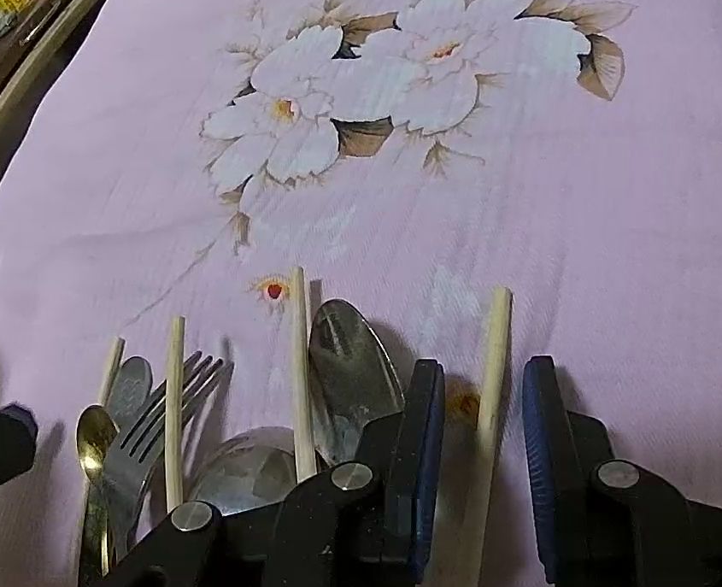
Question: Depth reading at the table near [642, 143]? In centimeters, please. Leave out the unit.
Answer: 13.5

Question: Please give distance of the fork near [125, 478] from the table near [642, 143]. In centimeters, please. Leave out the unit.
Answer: 18.7

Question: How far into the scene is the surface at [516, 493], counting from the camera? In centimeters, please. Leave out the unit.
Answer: 11.0

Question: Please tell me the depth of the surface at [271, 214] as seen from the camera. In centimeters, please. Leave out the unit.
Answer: 18.7

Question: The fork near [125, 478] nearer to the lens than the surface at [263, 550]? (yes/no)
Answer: no

